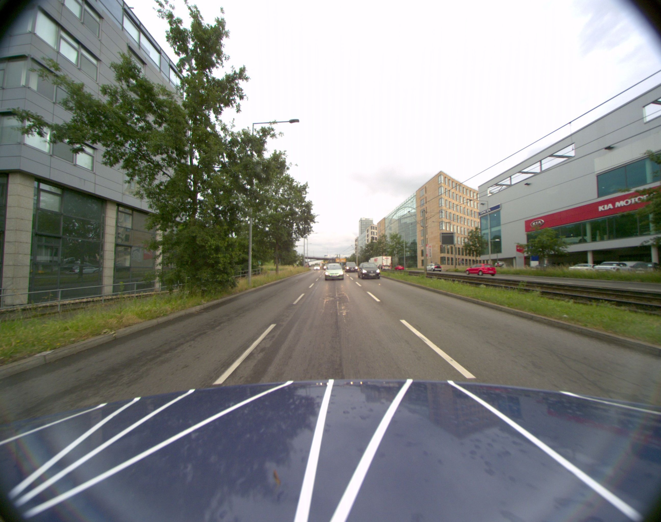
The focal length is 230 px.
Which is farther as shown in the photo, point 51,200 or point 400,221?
point 400,221

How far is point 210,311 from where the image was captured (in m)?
8.70

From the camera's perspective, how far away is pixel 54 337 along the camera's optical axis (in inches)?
196

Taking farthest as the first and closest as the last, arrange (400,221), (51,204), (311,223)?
(400,221) → (311,223) → (51,204)

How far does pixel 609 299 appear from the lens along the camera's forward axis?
9755 mm

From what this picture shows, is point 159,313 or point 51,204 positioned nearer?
point 159,313

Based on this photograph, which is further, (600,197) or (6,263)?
(600,197)

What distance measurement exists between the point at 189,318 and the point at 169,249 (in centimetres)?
400

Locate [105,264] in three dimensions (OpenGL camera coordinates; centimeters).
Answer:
(-1769, -10, -1812)

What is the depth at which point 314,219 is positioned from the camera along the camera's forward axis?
25.5 meters

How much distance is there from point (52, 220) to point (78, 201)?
7.07ft

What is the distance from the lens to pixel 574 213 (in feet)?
107

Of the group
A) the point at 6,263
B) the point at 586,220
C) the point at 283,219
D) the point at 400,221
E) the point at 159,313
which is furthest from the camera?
the point at 586,220

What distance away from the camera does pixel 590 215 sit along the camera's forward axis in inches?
1205

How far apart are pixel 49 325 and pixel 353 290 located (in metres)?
11.6

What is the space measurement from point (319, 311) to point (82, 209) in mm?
20297

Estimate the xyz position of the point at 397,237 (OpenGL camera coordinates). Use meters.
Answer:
(20.91, 8.28, -73.66)

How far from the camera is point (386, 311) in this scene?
302 inches

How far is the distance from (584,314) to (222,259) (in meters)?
12.2

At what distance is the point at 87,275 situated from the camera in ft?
55.7

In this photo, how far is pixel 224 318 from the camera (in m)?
7.41

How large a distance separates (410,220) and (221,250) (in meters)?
22.9

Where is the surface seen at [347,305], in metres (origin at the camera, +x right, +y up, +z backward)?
(0.61, -1.63, -9.06)
